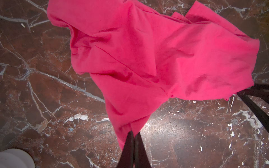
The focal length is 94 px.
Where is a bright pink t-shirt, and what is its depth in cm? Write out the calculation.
Location: (145, 58)
Edge pixels: (97, 85), (231, 23)
Size in pixels = √((231 − 97)² + (85 − 23)²) = 148 px
Real size ≈ 29.3 cm
Distance from the camera = focal length × real size ÷ size in pixels = 94 × 29.3 ÷ 148 = 18.6 cm
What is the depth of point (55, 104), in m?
0.212
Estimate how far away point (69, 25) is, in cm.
16.6
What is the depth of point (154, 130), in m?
0.224
